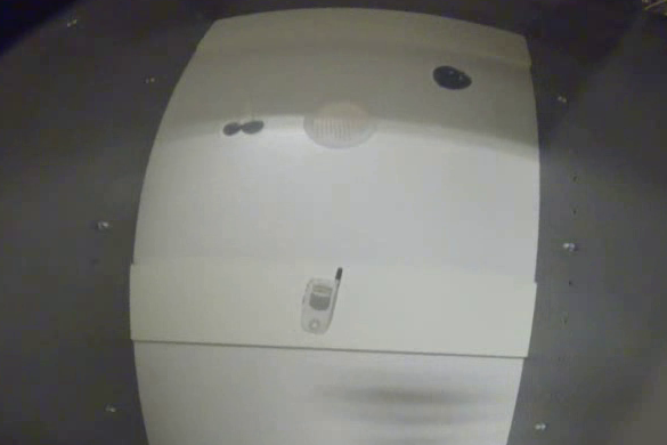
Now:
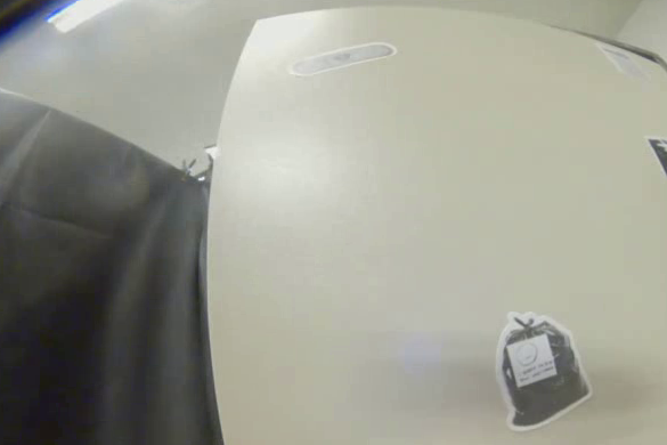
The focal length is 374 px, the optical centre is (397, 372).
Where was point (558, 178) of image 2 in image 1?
out of view
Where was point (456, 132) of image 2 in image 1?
out of view
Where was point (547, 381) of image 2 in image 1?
out of view
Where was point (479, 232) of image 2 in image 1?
out of view
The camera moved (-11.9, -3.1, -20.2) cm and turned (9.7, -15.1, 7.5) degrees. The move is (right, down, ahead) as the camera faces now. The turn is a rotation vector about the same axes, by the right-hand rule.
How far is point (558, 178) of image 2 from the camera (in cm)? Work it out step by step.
Same point in image 1: out of view, so can't triangulate
Depth ≈ 16.0 cm
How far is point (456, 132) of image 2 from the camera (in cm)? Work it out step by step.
Same point in image 1: out of view, so can't triangulate
Depth ≈ 16.1 cm
